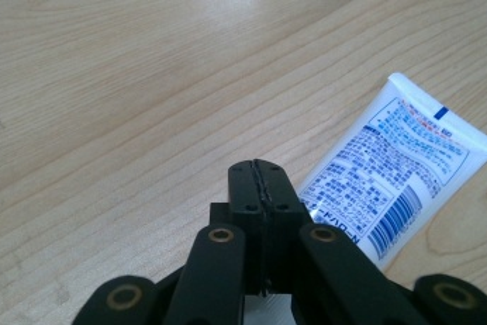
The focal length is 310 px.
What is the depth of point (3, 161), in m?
0.149
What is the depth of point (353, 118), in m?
0.160
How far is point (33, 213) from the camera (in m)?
0.139
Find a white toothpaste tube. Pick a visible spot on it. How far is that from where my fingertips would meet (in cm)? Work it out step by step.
Where the fingertips would meet: at (247, 189), depth ≈ 11.4 cm
White toothpaste tube: at (410, 151), depth ≈ 14.0 cm
Ahead = object depth − fingertip depth = 14.0 − 11.4 = 2.6 cm
Right of the fingertips ≈ 7.7 cm
Down from the fingertips ≈ -1.6 cm
Total distance = √(ahead² + right² + down²) = √(2.6² + 7.7² + (-1.6)²) = 8.3 cm
